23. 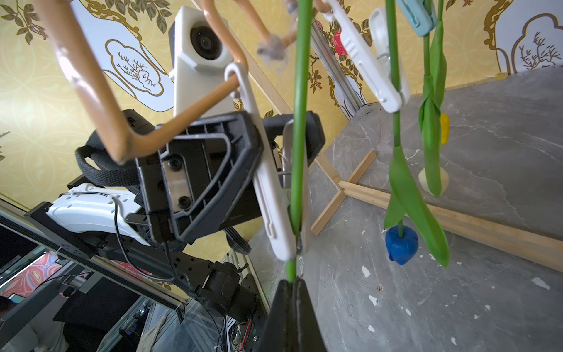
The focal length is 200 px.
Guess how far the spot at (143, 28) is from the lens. 564 mm
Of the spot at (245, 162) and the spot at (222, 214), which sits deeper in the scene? The spot at (222, 214)
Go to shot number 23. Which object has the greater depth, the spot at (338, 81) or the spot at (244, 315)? The spot at (338, 81)
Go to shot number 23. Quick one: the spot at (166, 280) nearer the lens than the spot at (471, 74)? Yes
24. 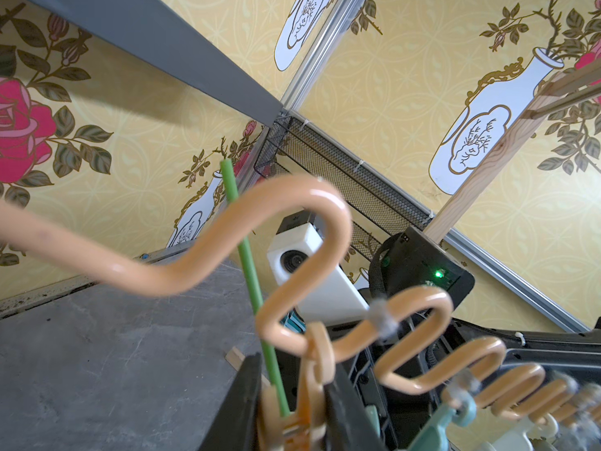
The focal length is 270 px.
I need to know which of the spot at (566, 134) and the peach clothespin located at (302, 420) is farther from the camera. The spot at (566, 134)
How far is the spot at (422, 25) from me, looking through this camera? 638 mm
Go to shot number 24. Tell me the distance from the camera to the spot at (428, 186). 681 mm
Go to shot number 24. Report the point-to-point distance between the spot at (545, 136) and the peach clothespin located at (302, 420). 782 mm
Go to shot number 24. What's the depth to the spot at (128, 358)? 395 mm
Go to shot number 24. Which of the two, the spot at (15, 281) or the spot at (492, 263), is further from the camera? The spot at (492, 263)
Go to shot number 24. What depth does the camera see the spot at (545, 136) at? 611 mm
